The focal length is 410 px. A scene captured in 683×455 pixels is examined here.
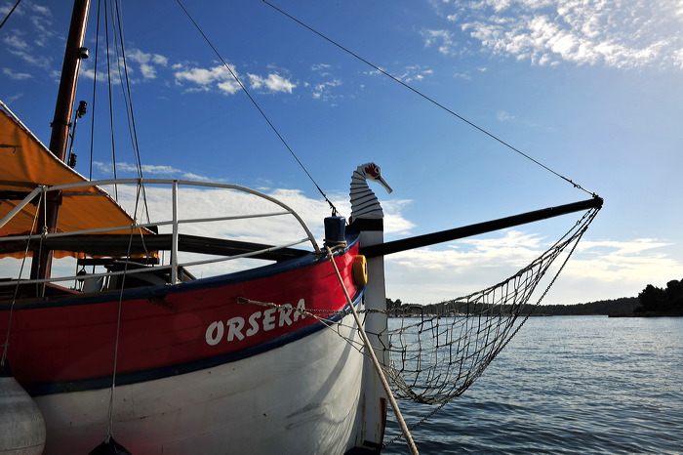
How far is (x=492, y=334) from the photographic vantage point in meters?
6.83

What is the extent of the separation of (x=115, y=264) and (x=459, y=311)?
4.71 meters

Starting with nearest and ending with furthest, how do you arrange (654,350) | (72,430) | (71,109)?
(72,430)
(71,109)
(654,350)

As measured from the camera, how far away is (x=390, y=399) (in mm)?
3203

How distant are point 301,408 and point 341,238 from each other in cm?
214

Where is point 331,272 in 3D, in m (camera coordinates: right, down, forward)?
(-0.12, 0.55, 4.93)

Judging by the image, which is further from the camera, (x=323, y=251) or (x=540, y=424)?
(x=540, y=424)

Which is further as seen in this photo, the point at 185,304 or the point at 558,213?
the point at 558,213

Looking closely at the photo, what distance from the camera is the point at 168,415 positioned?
11.9 feet

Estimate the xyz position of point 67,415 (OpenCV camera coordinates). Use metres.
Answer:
(-2.38, 1.64, 3.54)

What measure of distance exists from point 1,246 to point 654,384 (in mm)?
21270

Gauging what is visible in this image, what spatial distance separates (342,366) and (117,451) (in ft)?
8.68

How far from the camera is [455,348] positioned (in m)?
30.0

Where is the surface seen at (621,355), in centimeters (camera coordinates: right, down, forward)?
(1905, 875, 2773)

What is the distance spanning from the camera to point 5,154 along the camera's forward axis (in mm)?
6457

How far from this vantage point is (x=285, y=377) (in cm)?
418

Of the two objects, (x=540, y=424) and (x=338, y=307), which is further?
(x=540, y=424)

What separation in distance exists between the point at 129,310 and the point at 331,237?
103 inches

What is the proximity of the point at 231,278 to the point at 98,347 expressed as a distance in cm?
126

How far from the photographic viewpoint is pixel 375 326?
6.57 metres

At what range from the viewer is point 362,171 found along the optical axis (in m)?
7.50

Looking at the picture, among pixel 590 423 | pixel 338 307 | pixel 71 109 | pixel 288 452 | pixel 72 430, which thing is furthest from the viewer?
pixel 590 423

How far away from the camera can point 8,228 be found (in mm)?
10961
